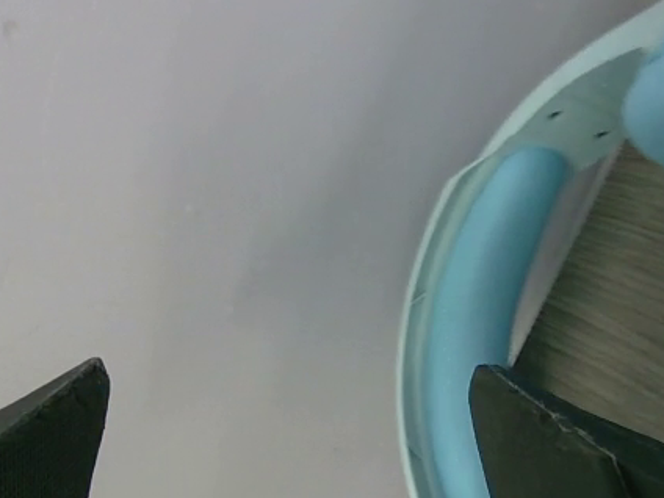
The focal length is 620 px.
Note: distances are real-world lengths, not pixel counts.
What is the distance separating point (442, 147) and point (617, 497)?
167 millimetres

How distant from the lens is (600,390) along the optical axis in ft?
0.683

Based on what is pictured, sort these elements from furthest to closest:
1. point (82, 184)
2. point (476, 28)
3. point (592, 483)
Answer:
point (476, 28)
point (82, 184)
point (592, 483)

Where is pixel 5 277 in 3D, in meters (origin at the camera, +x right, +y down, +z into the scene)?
(-0.091, 0.008, 0.168)

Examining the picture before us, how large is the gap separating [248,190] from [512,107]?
11.4cm

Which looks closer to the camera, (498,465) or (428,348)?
(498,465)

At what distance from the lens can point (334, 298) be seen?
232mm

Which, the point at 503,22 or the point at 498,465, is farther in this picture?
the point at 503,22

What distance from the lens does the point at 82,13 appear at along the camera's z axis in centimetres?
15.8

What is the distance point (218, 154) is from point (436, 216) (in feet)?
0.292

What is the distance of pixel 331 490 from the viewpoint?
0.866 ft

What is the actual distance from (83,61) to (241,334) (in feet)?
0.332

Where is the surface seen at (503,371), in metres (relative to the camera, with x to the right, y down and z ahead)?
(0.039, 0.028, 0.139)

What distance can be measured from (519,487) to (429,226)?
129mm

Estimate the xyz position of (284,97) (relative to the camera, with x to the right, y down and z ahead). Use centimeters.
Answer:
(-1.5, -4.6, 19.5)

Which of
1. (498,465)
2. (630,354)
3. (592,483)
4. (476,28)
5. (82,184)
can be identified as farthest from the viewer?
(476,28)

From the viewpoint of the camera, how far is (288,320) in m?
0.224

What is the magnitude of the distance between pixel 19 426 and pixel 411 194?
6.56 inches

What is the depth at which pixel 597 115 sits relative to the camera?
197 mm

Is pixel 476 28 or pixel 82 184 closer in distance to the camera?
pixel 82 184

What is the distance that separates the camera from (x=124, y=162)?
175 mm

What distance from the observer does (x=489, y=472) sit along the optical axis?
137 mm

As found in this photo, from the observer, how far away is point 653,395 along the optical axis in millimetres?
195
